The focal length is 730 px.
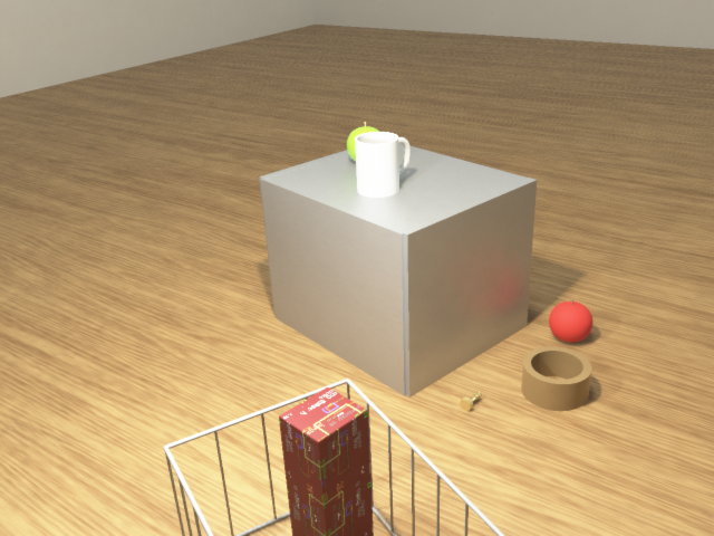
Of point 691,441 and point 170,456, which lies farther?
point 691,441

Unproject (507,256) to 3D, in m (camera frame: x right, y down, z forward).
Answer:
(0.241, -0.019, 1.168)

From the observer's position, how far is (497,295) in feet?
3.884

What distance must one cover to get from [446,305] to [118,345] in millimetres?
591

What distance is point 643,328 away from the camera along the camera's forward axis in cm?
125.5

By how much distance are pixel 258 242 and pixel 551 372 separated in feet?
2.523

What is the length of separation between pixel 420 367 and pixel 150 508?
430 mm

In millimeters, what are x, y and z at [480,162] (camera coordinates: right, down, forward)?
(354, -303, 2086)

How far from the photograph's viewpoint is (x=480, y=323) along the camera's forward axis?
117.6cm

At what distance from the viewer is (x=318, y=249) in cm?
115.9

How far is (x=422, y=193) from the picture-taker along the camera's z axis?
3.694 ft

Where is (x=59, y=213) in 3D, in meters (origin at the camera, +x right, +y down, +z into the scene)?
(-0.765, -0.139, 1.869)

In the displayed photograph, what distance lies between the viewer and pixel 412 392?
1110mm

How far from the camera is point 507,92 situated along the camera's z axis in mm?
2827

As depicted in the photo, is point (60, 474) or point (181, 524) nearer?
point (181, 524)

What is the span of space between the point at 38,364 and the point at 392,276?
2.115 feet

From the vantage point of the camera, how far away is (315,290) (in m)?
1.207

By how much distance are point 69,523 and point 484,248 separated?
690 millimetres

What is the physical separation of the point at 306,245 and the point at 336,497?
50.1cm

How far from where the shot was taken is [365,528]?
0.829 metres

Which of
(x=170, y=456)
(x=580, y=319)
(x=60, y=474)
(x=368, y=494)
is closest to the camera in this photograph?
(x=170, y=456)

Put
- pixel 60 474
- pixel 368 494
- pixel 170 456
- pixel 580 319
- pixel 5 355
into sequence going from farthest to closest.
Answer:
pixel 5 355 > pixel 580 319 > pixel 60 474 > pixel 368 494 > pixel 170 456
